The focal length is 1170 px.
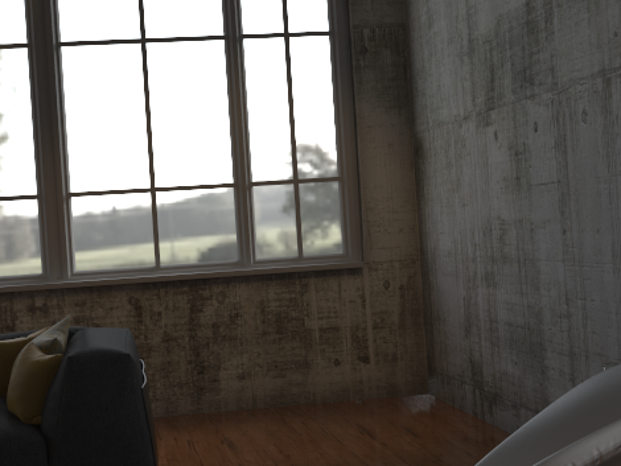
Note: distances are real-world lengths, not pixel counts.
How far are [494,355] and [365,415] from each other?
1106mm

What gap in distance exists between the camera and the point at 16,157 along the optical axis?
26.0ft

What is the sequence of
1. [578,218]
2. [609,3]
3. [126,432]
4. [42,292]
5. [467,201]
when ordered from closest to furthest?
[126,432]
[609,3]
[578,218]
[467,201]
[42,292]

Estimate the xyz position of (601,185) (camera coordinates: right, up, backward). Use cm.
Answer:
(132, 22, -536)

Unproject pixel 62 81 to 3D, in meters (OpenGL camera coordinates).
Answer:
(-1.70, 1.04, -7.98)

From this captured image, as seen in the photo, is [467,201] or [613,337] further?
[467,201]

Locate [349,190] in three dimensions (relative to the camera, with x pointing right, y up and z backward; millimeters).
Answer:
(274, 299, -8310)

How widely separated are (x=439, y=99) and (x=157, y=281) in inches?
89.3

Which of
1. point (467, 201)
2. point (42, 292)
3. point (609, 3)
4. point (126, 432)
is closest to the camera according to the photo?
point (126, 432)

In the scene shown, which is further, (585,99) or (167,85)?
(167,85)

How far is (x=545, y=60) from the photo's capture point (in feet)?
19.4

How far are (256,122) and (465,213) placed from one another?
1.75 meters

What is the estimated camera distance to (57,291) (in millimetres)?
7899

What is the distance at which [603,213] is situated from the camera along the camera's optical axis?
5369 mm

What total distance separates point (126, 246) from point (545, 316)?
125 inches

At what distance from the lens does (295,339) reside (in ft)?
26.9

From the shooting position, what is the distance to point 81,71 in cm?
800

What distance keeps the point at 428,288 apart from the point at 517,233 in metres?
1.82

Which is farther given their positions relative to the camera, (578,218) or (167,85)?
(167,85)

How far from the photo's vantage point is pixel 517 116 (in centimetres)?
634

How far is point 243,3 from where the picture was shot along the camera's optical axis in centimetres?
820

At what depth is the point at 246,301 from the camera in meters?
8.14

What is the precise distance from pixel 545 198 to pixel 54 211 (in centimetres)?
352
